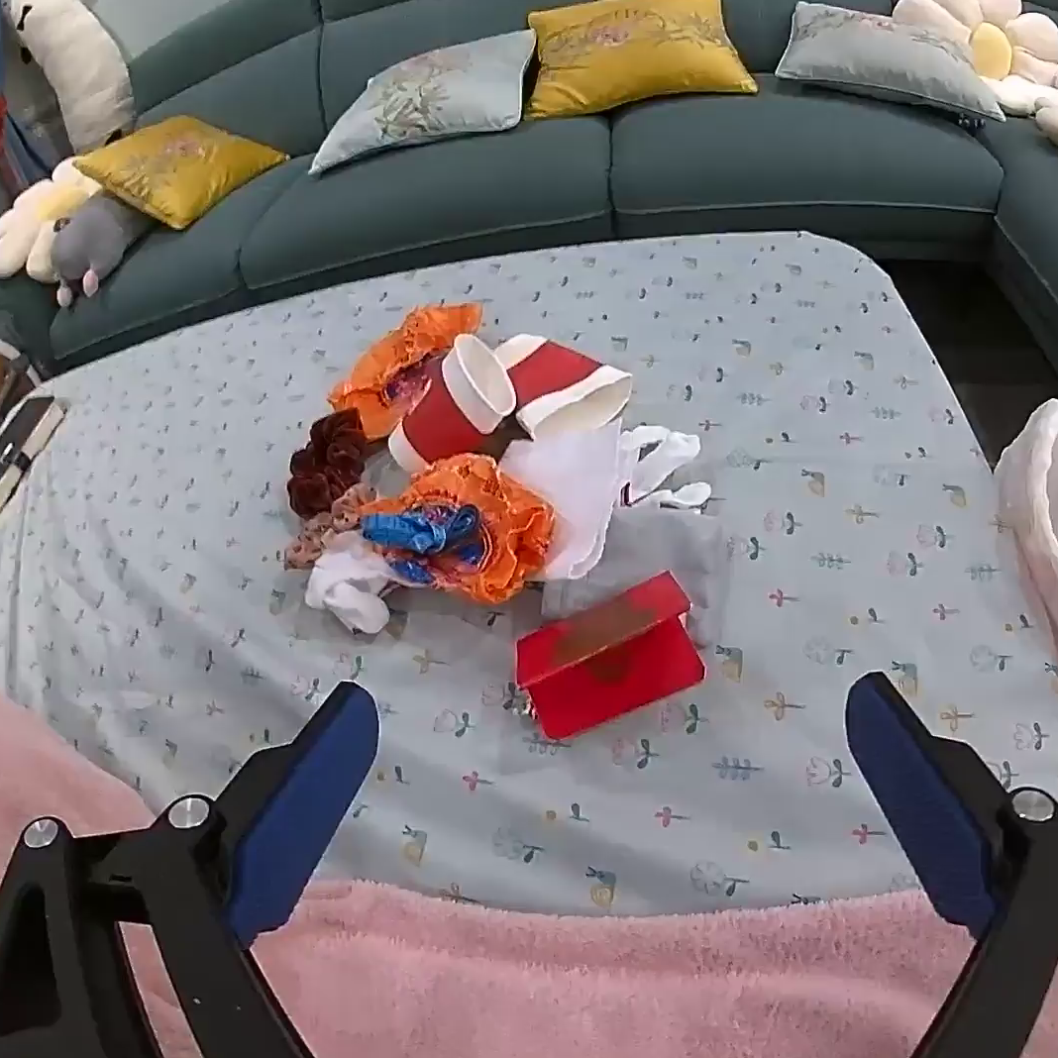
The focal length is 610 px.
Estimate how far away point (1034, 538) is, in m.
0.302
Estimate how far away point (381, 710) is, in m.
0.313
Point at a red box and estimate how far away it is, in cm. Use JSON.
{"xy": [569, 652], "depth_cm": 28.7}
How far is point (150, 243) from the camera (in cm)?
97.9
